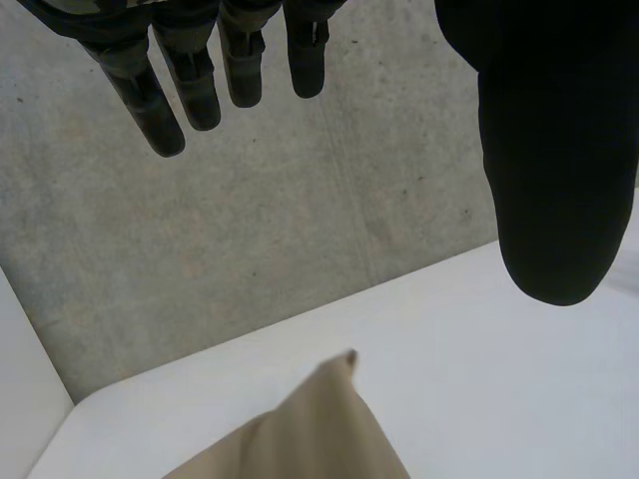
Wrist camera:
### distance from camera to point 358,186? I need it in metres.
About 0.709 m

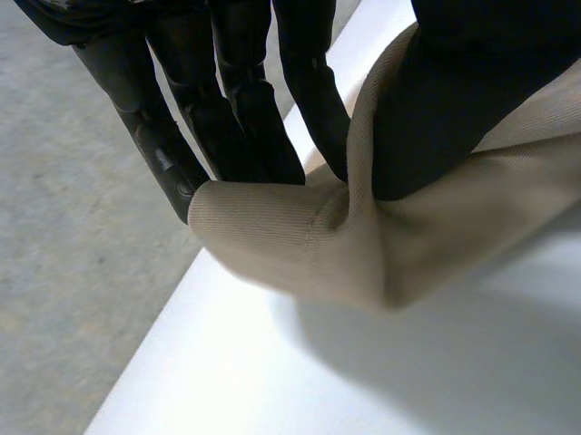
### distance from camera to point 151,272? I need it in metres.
About 0.475 m

